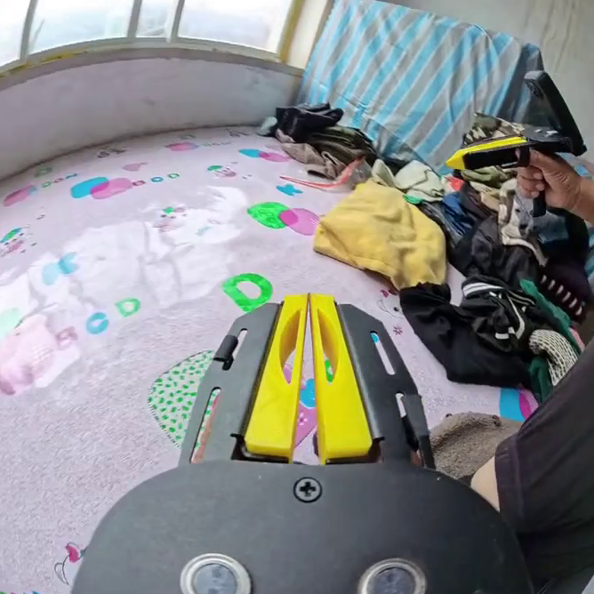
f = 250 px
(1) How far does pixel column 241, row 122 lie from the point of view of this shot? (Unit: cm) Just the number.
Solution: 129.7
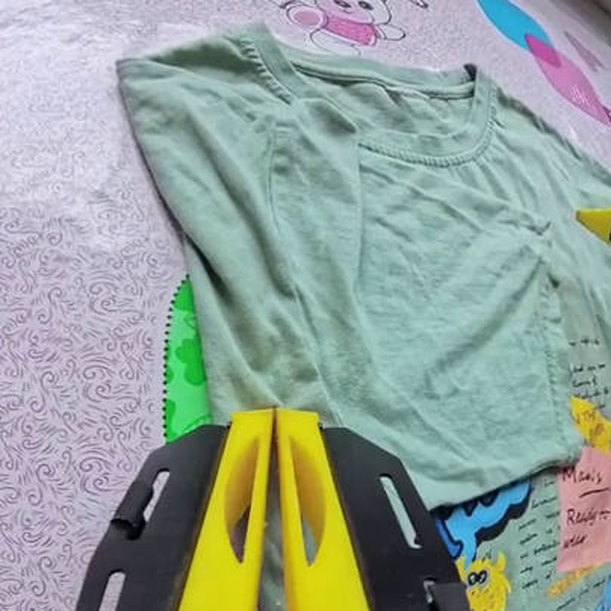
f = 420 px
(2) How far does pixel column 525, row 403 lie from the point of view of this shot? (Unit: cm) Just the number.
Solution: 25.3
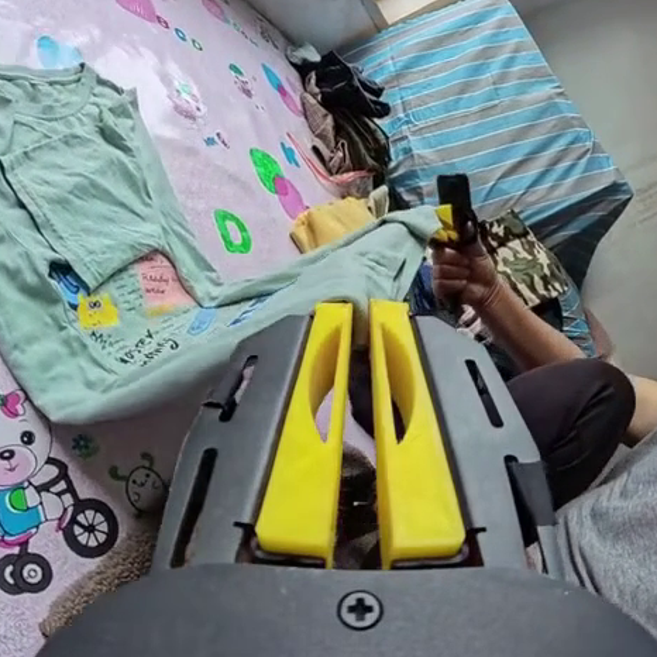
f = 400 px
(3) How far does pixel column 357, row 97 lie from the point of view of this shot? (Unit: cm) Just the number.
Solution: 124.3
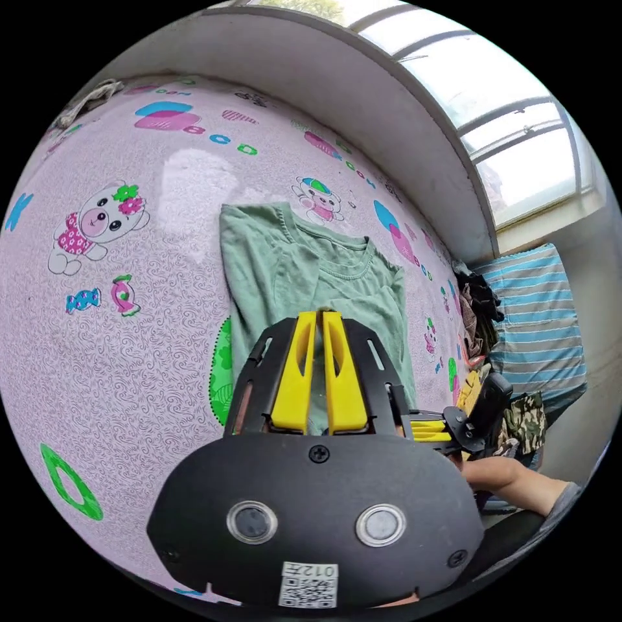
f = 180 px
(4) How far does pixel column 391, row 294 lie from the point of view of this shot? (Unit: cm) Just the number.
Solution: 35.7
